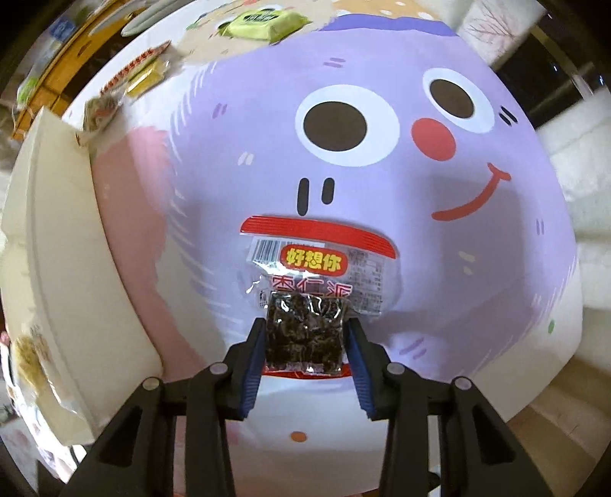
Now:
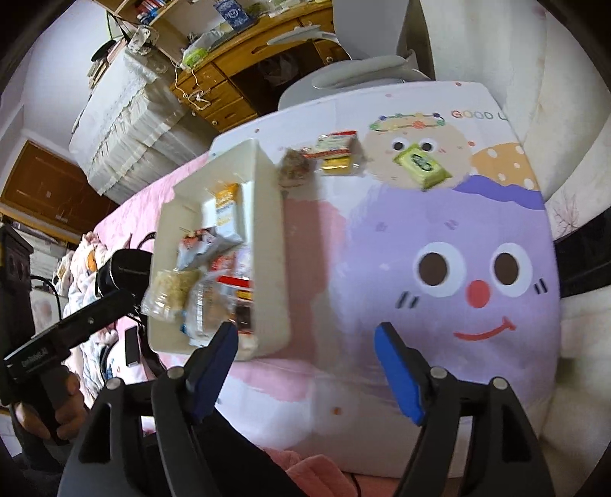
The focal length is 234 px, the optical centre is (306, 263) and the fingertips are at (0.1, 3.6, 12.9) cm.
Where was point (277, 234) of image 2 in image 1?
[84, 209]
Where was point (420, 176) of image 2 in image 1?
[262, 28]
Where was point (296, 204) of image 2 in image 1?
[105, 156]
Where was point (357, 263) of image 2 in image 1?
[197, 179]
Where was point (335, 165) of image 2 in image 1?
[139, 79]
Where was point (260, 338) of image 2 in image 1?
[83, 392]
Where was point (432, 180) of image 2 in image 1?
[283, 28]
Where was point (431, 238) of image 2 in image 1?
[310, 87]
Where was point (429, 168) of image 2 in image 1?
[274, 16]
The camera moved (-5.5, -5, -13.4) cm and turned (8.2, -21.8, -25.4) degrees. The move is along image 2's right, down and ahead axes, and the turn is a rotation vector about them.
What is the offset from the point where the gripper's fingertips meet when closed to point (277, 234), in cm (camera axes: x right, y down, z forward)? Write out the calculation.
In image 1: (84, 209)
Lens distortion: too large to triangulate
Estimated depth ≈ 32.4 cm
Right of the camera = (x - centre x) · depth / focal length = (277 - 306) · 32.4 / 234 = -4.0 cm
Down from the camera = (y - centre y) · depth / focal length = (234 - 263) · 32.4 / 234 = -4.0 cm
Offset = (right, down, depth) - fingertips = (-4.0, -4.0, 32.4) - (0.1, 3.6, 12.9) = (-4.1, -7.6, 19.5) cm
If I closed now, would that point be between the fingertips? no
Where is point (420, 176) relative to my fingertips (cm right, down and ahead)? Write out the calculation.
In image 1: (262, 28)
Lens distortion: too large to triangulate
Estimated depth ≈ 26.4 cm
Right of the camera ≈ 14.8 cm
Down from the camera ≈ -11.4 cm
Offset = (right, down, depth) - fingertips = (14.8, -11.4, 26.4) - (0.1, 3.6, 12.9) = (14.7, -15.0, 13.5) cm
If I closed now, would that point be between the fingertips? no
